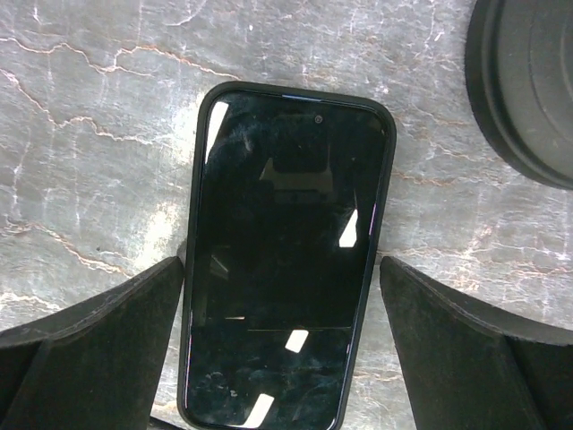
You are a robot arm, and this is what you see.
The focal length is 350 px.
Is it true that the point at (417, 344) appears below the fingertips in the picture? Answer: yes
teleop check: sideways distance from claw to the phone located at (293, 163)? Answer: 0.2 inches right
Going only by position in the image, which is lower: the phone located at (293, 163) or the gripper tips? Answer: the gripper tips
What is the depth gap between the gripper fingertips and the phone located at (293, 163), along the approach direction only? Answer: about 0.8 inches
